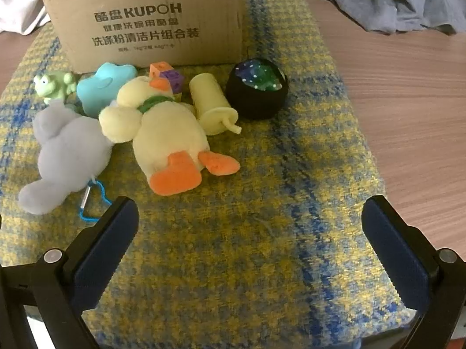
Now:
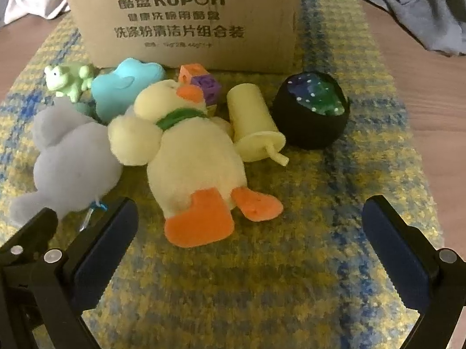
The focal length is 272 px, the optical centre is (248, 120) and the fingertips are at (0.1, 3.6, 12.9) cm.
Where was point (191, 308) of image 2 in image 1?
[176, 256]
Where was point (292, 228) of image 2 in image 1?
[250, 182]
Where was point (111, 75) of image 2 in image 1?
[93, 78]
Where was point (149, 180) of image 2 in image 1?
[134, 151]
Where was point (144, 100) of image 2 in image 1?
[124, 92]
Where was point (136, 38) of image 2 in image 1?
[111, 45]
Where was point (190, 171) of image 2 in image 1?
[165, 140]
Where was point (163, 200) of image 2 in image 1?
[146, 166]
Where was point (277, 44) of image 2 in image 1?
[227, 39]
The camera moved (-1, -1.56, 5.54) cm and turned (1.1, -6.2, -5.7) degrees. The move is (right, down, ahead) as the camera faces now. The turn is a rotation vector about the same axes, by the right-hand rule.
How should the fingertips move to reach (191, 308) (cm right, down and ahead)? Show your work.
Match in image 1: (176, 256)
Lens distortion: too large to triangulate
Depth ≈ 14.7 cm
Right of the camera ≈ -3.9 cm
Down from the camera ≈ 12.6 cm
From the fingertips = (right, down, depth) - fingertips = (-3.9, 12.6, 14.7) - (0.1, 3.6, 12.9) = (-4.0, 9.0, 1.8) cm
Between the fingers? no
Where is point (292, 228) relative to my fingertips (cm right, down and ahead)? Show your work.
Match in image 1: (250, 182)
Lens distortion: too large to triangulate
Depth ≈ 18.2 cm
Right of the camera ≈ 3.2 cm
Down from the camera ≈ 7.8 cm
From the fingertips = (right, down, depth) - fingertips = (3.2, 7.8, 18.2) - (0.1, 3.6, 12.9) = (3.1, 4.2, 5.3) cm
Between the fingers? no
